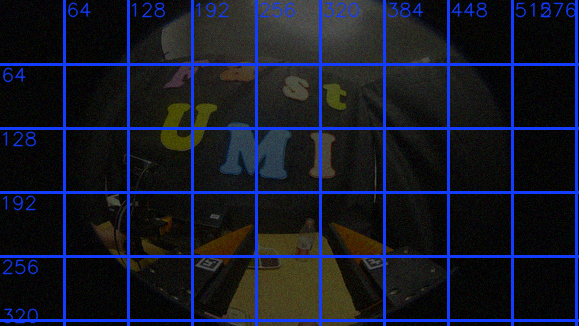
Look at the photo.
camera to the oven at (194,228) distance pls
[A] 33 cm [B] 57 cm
[A]
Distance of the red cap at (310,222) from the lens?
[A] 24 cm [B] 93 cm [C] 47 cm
[C]
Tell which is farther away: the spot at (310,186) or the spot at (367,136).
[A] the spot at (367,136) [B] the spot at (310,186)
[A]
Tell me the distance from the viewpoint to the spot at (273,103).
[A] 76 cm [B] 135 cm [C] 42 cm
[A]
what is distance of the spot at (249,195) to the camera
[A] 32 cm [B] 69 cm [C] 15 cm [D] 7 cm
[B]
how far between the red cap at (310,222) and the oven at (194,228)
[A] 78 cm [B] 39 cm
[B]
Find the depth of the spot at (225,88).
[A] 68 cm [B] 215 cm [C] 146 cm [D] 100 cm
[A]
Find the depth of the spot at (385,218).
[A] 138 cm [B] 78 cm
[B]
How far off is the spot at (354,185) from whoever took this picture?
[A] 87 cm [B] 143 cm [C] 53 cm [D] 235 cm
[A]
